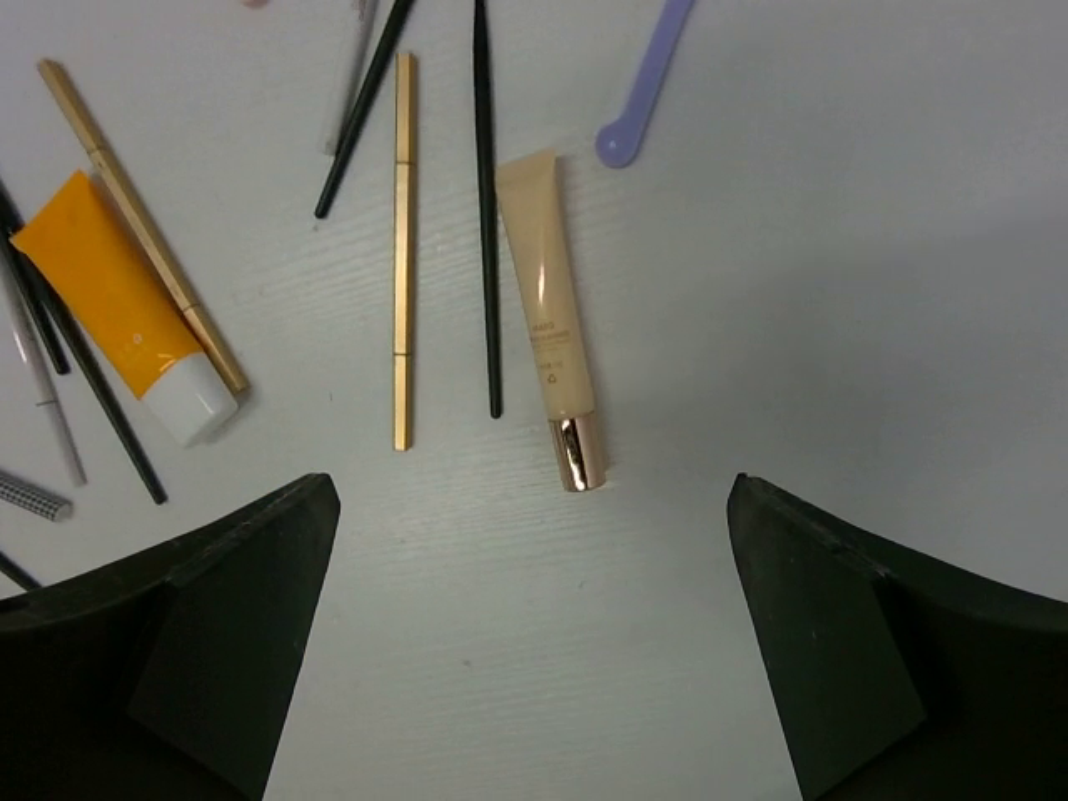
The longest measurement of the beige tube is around 12.5 cm.
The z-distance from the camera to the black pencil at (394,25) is 24.0 cm.
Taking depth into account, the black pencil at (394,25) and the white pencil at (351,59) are 2.1 cm apart.
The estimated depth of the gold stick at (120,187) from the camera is 26.4 cm.
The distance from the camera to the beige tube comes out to 23.9 cm.
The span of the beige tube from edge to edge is 1.8 cm.
